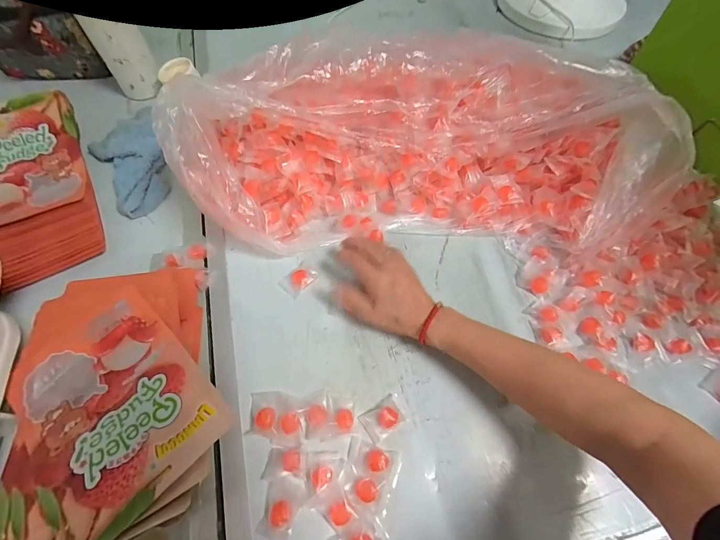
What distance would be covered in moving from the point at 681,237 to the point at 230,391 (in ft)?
2.024

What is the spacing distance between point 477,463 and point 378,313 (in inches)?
7.37

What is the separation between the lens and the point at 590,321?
42.4 cm

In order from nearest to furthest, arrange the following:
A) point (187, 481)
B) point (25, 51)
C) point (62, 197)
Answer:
1. point (187, 481)
2. point (62, 197)
3. point (25, 51)

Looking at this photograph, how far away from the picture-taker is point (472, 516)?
13.30 inches

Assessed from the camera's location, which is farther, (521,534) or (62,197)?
(62,197)

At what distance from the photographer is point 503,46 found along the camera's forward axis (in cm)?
50.0

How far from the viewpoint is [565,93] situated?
1.679 feet

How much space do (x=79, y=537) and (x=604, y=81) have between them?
2.448 feet

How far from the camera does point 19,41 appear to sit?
0.594 meters

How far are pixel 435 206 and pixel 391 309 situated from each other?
0.193 meters

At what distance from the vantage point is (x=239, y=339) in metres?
0.421

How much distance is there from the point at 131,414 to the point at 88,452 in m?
0.043

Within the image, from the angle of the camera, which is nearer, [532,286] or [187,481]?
[187,481]

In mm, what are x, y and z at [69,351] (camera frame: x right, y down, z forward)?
(-321, 90, 379)

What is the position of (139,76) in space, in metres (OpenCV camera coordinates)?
(-0.393, -0.344, 0.611)

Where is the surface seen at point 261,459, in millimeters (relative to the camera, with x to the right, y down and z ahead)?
(-103, 199, 359)

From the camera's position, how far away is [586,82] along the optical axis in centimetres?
48.5

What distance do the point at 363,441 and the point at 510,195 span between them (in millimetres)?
371

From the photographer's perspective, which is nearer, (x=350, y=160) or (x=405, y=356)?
(x=405, y=356)

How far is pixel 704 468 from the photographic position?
223 mm

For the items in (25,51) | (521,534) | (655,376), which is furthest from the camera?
(25,51)

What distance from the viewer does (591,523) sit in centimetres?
34.2
